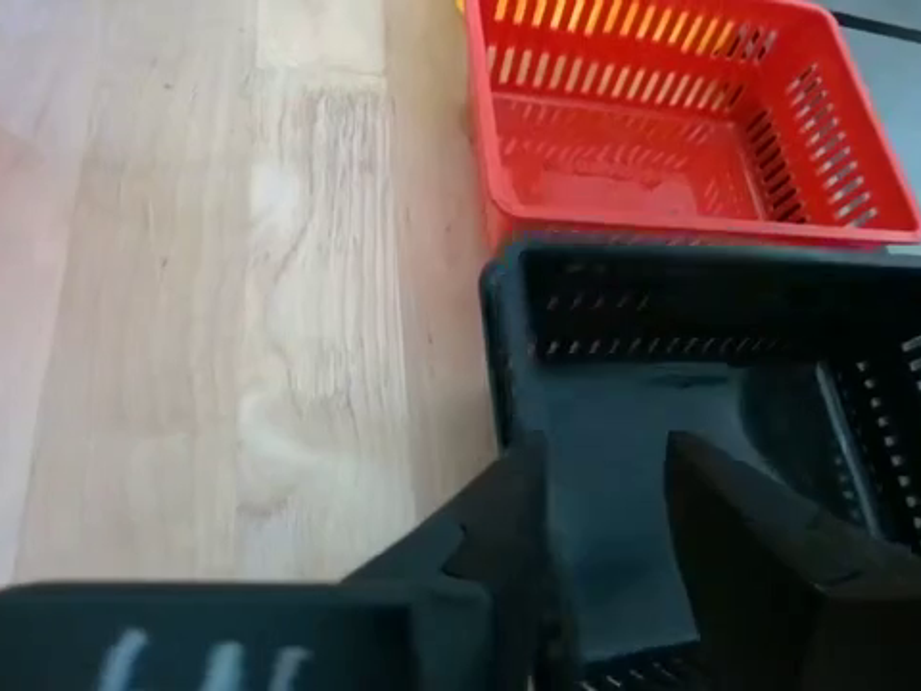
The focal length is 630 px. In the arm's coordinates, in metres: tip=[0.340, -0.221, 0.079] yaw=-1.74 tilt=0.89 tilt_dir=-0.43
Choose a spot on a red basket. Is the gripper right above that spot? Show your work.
Red basket: at (678, 121)
Where the gripper would land: (495, 544)
Gap right in the image: about 0.071 m
Gap up in the image: about 0.179 m
Image right, in the arm's axes = (cos(yaw), sin(yaw)) = (cos(-1.74), sin(-1.74)) = (-0.168, -0.986)
Image up, in the arm's axes = (-sin(yaw), cos(yaw)) = (0.986, -0.168)
Move = gap right * image right + gap up * image up = 0.071 * (-0.168, -0.986) + 0.179 * (0.986, -0.168) = (0.165, -0.100) m
New position = tip + move = (0.340, -0.221) + (0.165, -0.100) = (0.505, -0.321) m
Distance to move = sqrt(0.165^2 + (-0.100)^2) = 0.193 m
Lined up (within 0.02 m)? 0.193 >= 0.02, so no
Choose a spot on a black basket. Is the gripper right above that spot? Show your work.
Black basket: at (804, 356)
Where the gripper would land: (495, 544)
Gap right in the image: about 0.107 m
Gap up in the image: about 0.069 m
Image right, in the arm's axes = (cos(yaw), sin(yaw)) = (cos(-1.74), sin(-1.74)) = (-0.168, -0.986)
Image up, in the arm's axes = (-sin(yaw), cos(yaw)) = (0.986, -0.168)
Move = gap right * image right + gap up * image up = 0.107 * (-0.168, -0.986) + 0.069 * (0.986, -0.168) = (0.050, -0.117) m
New position = tip + move = (0.340, -0.221) + (0.050, -0.117) = (0.390, -0.338) m
Distance to move = sqrt(0.050^2 + (-0.117)^2) = 0.127 m
Lined up (within 0.02 m)? 0.127 >= 0.02, so no
